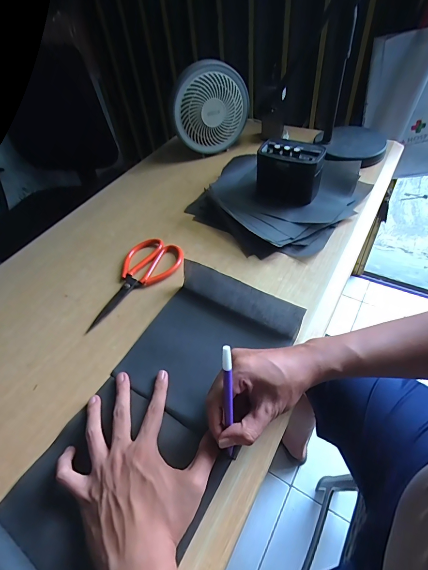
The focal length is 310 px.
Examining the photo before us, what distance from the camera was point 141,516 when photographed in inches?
11.16

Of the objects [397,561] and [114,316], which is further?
[114,316]

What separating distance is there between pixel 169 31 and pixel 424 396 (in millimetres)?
1386

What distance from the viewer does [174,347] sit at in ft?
1.483

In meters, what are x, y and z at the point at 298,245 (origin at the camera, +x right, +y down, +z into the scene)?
(0.153, -0.072, 0.560)

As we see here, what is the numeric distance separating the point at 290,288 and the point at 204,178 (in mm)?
377

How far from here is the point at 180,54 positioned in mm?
1186

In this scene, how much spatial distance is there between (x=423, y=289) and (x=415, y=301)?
0.104m

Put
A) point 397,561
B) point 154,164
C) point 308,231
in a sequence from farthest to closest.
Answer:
point 154,164 → point 308,231 → point 397,561

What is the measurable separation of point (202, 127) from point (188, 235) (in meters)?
0.321

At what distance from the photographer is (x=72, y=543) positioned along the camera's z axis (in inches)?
12.07

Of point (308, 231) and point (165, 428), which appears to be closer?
point (165, 428)

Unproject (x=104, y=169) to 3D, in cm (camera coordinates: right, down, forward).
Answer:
(-49.1, -51.8, 138.2)

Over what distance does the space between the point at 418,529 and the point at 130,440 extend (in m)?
0.319

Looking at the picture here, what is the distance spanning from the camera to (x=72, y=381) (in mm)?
426

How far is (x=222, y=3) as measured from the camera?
1.003 meters

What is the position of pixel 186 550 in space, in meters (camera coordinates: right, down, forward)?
(-0.026, 0.255, 0.295)

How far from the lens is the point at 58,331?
485 mm

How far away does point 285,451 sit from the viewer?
97.9cm

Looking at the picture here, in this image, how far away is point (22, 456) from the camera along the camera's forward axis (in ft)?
1.208

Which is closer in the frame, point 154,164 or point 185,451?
point 185,451

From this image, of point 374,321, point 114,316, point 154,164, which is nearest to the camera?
point 114,316

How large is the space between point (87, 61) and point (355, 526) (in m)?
1.842
